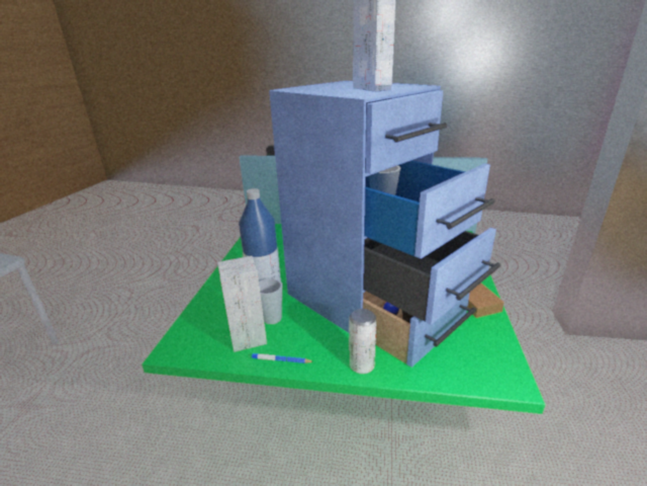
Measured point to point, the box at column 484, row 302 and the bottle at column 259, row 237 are 0.580 m apart.
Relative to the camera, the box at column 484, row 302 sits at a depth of 0.959 m.
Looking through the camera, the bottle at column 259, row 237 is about 0.923 m away.
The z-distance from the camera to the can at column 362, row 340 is 0.761 m.
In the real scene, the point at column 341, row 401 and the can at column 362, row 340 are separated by 0.844 m, point to point.
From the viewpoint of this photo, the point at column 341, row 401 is 1.493 m away.
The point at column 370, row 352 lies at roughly 0.781 m from the camera.
